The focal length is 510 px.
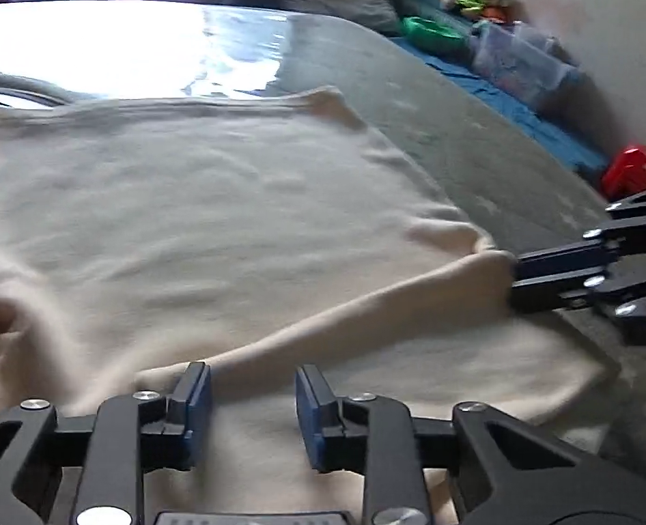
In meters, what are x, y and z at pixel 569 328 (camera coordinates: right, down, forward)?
(0.144, 0.038, 0.269)

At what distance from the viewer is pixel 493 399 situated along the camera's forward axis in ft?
0.700

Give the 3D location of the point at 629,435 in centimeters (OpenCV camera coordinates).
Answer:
(18.1, 9.9, 24.4)

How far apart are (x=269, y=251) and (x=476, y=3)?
252.1cm

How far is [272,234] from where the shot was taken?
0.257 meters

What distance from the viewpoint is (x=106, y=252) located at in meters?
0.211

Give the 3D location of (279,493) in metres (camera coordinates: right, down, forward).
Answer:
(-0.011, 0.070, 0.142)

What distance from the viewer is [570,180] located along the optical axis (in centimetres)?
50.9

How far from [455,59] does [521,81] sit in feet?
1.150

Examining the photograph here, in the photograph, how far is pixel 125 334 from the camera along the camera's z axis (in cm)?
18.0

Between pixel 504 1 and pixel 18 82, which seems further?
pixel 504 1

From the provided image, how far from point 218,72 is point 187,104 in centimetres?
9.4

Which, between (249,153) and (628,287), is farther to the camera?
(249,153)

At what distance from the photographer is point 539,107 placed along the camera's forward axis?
201.5 centimetres

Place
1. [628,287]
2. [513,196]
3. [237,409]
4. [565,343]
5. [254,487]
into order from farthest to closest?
[513,196]
[565,343]
[628,287]
[237,409]
[254,487]

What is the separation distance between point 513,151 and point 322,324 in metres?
0.390

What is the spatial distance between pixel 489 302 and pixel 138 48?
367mm

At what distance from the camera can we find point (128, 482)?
70 mm

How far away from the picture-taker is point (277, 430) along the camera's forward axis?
0.549 feet

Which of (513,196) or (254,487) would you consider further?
(513,196)

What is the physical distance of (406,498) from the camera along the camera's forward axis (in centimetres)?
7.1

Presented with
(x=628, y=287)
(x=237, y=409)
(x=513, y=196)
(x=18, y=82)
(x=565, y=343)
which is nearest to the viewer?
(x=237, y=409)

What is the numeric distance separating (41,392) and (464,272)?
0.204 m
